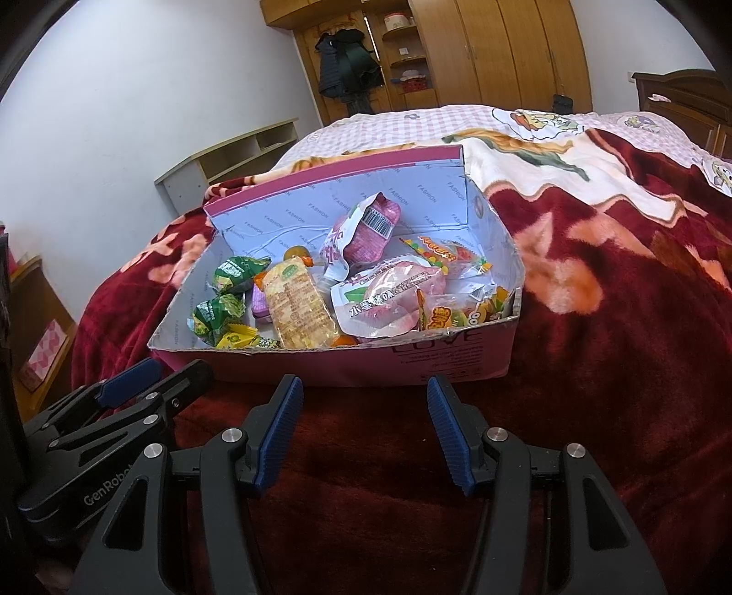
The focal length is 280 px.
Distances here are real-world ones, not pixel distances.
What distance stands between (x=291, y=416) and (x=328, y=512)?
0.06m

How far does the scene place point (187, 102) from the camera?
1.20 meters

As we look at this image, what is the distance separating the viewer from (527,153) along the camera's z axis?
16.44 inches

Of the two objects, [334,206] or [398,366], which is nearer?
[398,366]

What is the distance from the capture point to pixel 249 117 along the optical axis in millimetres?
1767

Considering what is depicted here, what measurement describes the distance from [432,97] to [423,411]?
2934mm

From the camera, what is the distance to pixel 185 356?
175 mm

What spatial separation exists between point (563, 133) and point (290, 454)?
85.0cm

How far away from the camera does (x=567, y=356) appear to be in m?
0.14

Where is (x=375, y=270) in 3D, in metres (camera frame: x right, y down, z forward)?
(0.006, -0.024, 0.184)

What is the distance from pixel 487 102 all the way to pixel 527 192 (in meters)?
2.54

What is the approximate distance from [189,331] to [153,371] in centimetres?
8.9

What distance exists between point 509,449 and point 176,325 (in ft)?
0.90

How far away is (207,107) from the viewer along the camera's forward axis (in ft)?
4.45

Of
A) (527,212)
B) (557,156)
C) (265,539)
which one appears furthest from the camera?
(557,156)

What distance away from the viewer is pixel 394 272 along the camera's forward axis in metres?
0.18

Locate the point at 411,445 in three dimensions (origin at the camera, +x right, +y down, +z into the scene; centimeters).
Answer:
(2.3, 6.9, 12.9)

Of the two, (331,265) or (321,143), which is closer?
(331,265)

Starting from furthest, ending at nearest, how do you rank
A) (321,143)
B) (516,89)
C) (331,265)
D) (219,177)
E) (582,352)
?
(516,89) > (219,177) > (321,143) > (331,265) > (582,352)

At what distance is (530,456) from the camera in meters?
0.07

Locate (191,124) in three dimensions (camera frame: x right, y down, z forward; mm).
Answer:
(-1150, -1201, 1278)

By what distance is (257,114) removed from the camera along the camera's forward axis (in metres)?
1.85

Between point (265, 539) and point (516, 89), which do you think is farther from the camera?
point (516, 89)
